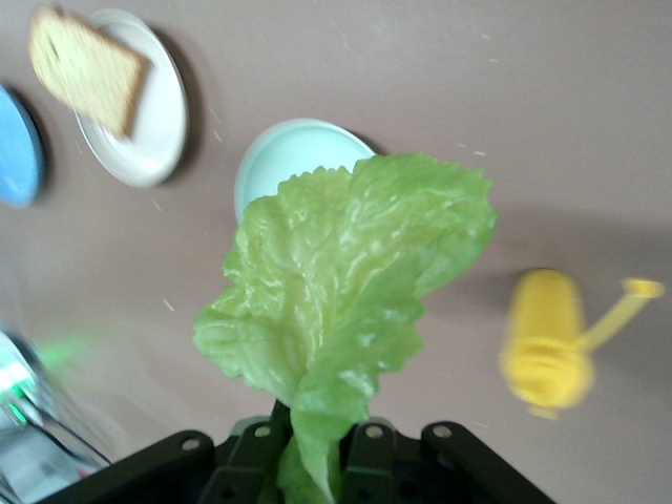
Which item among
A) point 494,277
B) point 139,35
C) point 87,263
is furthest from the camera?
point 87,263

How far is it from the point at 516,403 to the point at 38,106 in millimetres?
778

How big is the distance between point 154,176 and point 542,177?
0.451 m

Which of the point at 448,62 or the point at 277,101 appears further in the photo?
the point at 277,101

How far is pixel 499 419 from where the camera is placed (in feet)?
1.433

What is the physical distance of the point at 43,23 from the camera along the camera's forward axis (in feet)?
1.589

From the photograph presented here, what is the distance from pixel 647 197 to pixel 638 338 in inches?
4.90

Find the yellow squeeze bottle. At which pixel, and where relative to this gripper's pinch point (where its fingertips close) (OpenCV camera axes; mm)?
(546,340), offset (137, -7, 81)

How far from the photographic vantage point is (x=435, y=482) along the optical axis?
3.85 inches

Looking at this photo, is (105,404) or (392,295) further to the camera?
(105,404)

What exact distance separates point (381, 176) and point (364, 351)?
0.062 metres

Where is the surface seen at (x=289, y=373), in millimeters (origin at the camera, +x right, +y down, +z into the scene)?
(-15, 37, 126)

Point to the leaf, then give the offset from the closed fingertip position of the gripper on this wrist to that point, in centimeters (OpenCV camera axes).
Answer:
[347, 277], offset (1.3, -5.2, -3.1)

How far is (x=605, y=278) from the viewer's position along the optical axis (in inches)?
13.78

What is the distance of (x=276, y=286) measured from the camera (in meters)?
0.142

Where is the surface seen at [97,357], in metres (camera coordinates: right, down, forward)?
(-0.460, 0.198, 0.767)

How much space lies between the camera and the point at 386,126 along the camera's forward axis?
15.58 inches

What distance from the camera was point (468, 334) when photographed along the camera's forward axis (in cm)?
42.3

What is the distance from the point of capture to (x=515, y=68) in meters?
0.334
